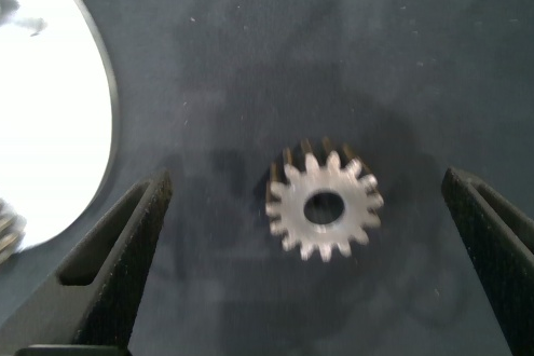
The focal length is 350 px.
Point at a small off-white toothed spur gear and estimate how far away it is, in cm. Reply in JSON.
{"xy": [332, 181], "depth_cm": 12.4}
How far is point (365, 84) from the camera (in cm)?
13.4
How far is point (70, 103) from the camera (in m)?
0.130
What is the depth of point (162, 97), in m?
0.136
